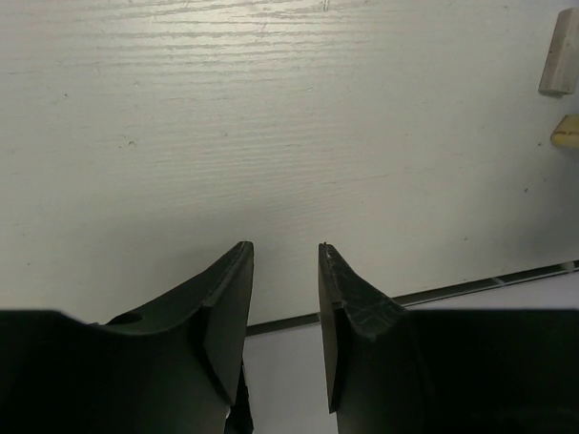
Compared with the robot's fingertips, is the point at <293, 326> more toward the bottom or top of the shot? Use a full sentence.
The point at <293, 326> is closer to the bottom edge than the robot's fingertips.
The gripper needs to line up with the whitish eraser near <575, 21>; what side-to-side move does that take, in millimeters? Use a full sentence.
The lateral move that lines the hand up with the whitish eraser near <575, 21> is 190 mm to the right.
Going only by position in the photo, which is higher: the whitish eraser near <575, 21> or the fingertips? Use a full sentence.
The whitish eraser near <575, 21> is higher in the photo.
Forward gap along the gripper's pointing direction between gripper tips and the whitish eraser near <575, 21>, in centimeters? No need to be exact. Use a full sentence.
Depth-wise, along the approach, the whitish eraser near <575, 21> lies in front of the fingers by 17 cm.
